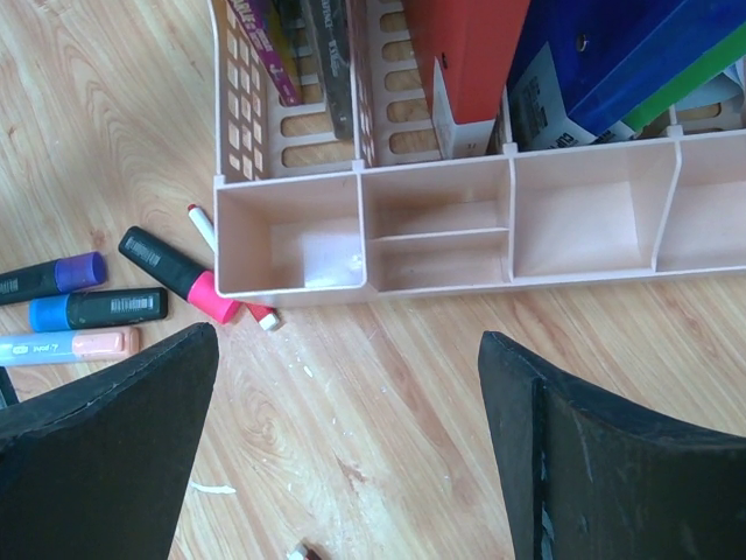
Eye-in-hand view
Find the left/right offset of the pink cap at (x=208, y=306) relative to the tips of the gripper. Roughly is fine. Looks like 11 centimetres to the left.
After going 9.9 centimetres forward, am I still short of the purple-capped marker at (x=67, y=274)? Yep.
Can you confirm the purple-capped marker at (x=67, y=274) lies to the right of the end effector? Nope.
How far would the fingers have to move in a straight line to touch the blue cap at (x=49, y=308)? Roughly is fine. approx 32 centimetres
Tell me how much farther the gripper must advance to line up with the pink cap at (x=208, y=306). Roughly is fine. The pink cap at (x=208, y=306): 13 centimetres.
